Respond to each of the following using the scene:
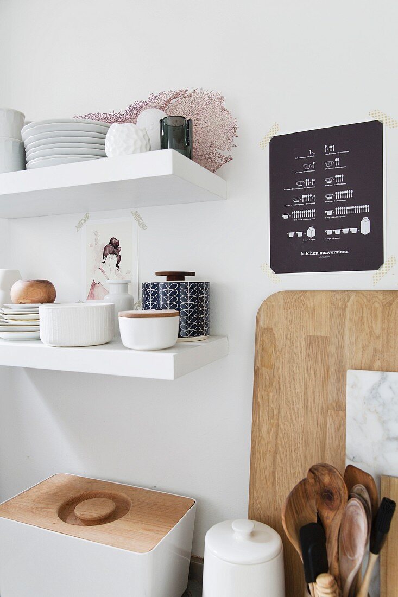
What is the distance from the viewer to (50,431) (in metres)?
1.40

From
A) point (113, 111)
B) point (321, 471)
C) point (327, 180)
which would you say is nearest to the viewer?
point (321, 471)

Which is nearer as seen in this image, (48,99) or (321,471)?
(321,471)

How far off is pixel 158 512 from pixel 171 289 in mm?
547

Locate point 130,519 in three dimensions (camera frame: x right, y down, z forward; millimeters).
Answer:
(-164, 526, 1077)

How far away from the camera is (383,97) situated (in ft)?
3.13

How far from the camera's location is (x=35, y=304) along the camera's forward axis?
1129mm

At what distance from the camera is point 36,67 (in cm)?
140

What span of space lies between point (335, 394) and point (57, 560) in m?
0.72

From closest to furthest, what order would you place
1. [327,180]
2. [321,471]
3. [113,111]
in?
[321,471], [327,180], [113,111]

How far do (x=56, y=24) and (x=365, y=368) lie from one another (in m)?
1.30

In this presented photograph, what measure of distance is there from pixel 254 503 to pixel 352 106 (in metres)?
0.90

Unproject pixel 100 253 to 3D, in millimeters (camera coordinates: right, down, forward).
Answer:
(-279, -129, 1286)

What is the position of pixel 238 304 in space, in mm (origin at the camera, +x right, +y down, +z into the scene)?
(96, 14, 1111)

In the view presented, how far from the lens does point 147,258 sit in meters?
1.22

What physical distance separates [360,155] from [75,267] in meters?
0.83

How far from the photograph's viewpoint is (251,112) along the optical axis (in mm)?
1082

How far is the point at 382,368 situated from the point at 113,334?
60 cm

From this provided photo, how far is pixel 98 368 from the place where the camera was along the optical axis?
941 millimetres

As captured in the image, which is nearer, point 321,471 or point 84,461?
point 321,471

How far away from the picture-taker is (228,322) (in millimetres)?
1126

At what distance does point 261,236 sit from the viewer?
108cm

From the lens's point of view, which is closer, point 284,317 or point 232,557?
point 232,557
